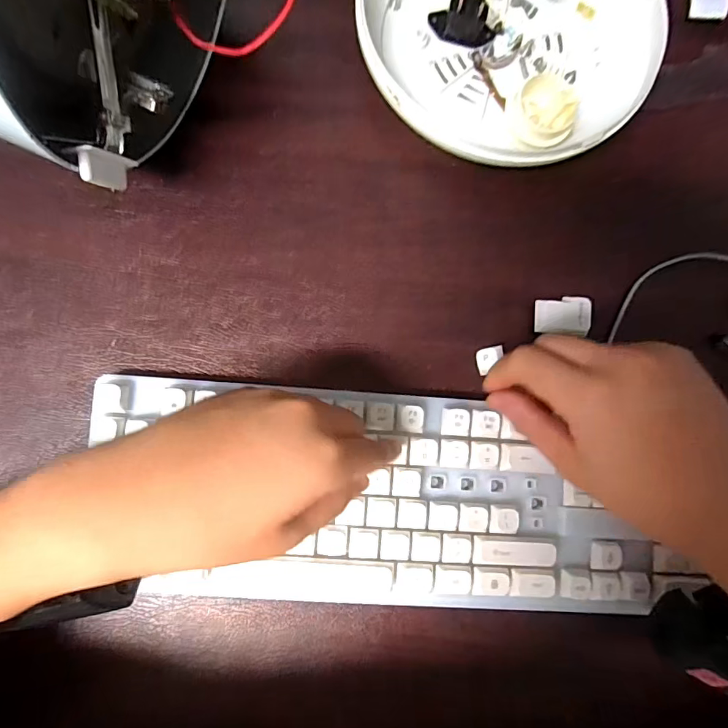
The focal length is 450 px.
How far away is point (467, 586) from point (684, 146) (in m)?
0.357

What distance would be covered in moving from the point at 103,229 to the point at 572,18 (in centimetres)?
36.7

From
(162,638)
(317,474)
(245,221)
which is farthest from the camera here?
(245,221)

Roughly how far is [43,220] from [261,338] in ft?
0.535

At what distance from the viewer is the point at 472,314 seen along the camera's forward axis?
312mm

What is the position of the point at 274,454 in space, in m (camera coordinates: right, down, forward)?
(-0.036, 0.036, 0.173)

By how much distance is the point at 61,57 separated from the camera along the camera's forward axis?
231mm

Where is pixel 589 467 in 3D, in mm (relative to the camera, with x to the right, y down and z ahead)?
(98, 46, 196)

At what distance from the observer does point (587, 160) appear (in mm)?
351

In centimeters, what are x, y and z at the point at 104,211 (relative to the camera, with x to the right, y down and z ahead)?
(-17.4, -10.0, 30.1)

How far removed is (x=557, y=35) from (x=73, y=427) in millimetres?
429

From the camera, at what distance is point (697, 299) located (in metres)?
0.326

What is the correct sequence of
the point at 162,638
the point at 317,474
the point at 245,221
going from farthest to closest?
the point at 245,221 > the point at 162,638 > the point at 317,474

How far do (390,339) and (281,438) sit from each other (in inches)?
5.59

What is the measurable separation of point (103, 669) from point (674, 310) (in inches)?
17.37

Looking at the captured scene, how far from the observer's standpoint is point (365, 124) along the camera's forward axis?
0.330 meters

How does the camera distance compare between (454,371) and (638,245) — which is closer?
(454,371)

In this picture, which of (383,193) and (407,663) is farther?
(383,193)

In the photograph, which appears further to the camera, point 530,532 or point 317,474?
point 530,532

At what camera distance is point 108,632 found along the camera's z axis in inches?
10.14

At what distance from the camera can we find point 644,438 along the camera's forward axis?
0.598 ft

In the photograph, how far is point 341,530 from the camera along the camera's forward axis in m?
0.259

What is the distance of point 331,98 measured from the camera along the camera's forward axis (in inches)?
13.20
